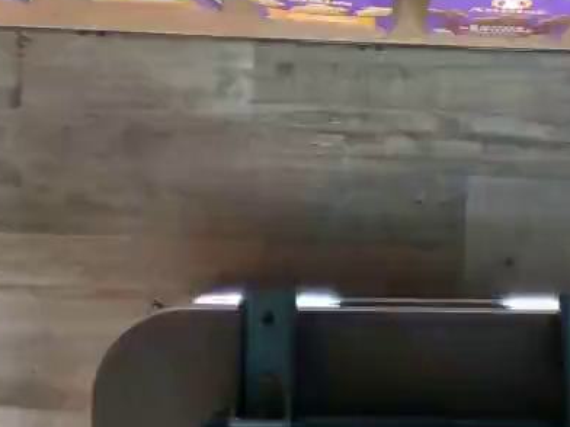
Seen from the camera, which is farther off, the dark mount near column 432, row 397 or the spot at column 285, row 253?
=> the spot at column 285, row 253
Tell me the distance between the camera and the spot at column 16, row 206. Give it in m.
=> around 1.051 metres
Report the point-to-point distance between the dark mount near column 432, row 397 and the spot at column 285, row 253. Give it in m.
=> around 0.374 metres
